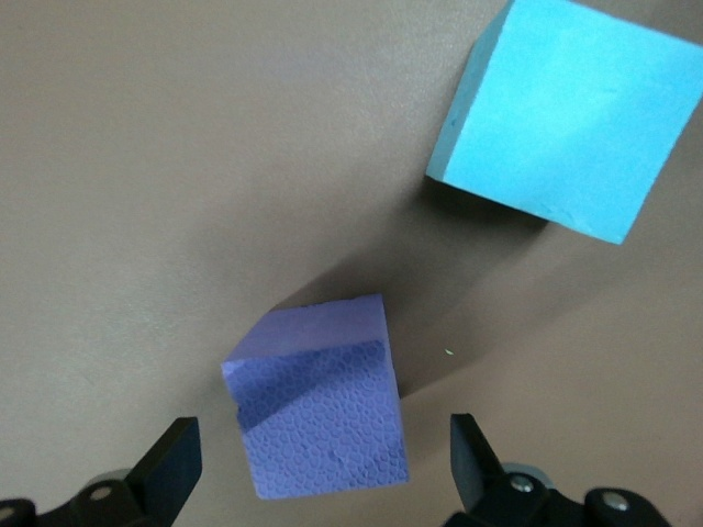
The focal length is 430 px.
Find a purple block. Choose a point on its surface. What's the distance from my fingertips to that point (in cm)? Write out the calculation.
Where the fingertips would meet: at (325, 419), depth ≈ 16.4 cm
Purple block: at (311, 378), depth ≈ 14.9 cm
Ahead = object depth - fingertip depth = 14.9 - 16.4 = -1.5 cm
Right of the fingertips ≈ -0.4 cm
Down from the fingertips ≈ -2.0 cm
Straight-line distance = sqrt(ahead^2 + right^2 + down^2) = sqrt((-1.5)^2 + (-0.4)^2 + (-2.0)^2) = 2.5 cm
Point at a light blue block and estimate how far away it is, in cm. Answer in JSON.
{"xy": [575, 103], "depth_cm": 12.3}
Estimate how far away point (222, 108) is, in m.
0.19
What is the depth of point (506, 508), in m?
0.09
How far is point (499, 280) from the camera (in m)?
0.20
